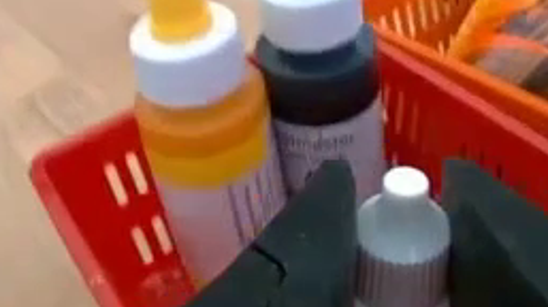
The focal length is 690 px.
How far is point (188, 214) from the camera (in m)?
0.182
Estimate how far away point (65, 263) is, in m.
0.237
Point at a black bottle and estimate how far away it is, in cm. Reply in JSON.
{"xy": [314, 45], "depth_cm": 17.8}
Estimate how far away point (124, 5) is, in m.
0.383
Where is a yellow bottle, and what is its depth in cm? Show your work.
Location: (201, 107)
Edge pixels: (138, 117), (263, 84)
Size in pixels = sqrt((263 - 138)^2 + (117 - 84)^2) = 129 px
True size: about 3.2 cm
Distance = focal length * true size / size in pixels = 690 * 3.2 / 129 = 17.1 cm
